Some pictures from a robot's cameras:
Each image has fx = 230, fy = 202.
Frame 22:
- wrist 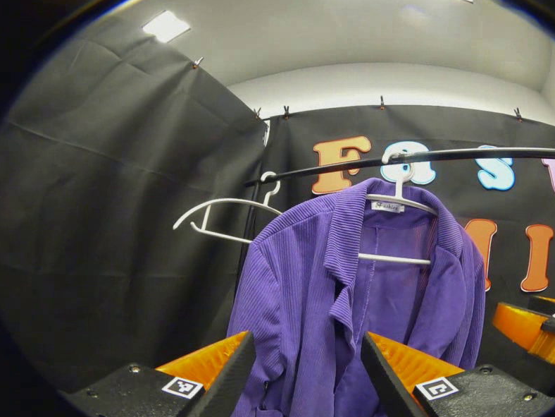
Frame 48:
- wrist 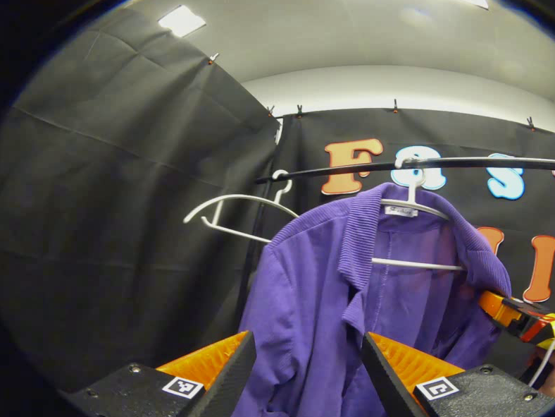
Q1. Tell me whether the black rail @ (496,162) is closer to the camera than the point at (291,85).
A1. Yes.

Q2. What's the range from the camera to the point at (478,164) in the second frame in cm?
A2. 22

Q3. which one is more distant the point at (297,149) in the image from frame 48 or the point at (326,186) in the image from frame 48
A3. point at (297,149) in the image from frame 48

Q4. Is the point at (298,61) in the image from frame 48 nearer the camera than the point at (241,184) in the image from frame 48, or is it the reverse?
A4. point at (241,184) in the image from frame 48

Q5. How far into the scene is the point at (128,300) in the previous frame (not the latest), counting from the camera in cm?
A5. 55

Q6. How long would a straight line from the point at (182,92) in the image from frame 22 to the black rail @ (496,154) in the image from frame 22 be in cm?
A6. 103

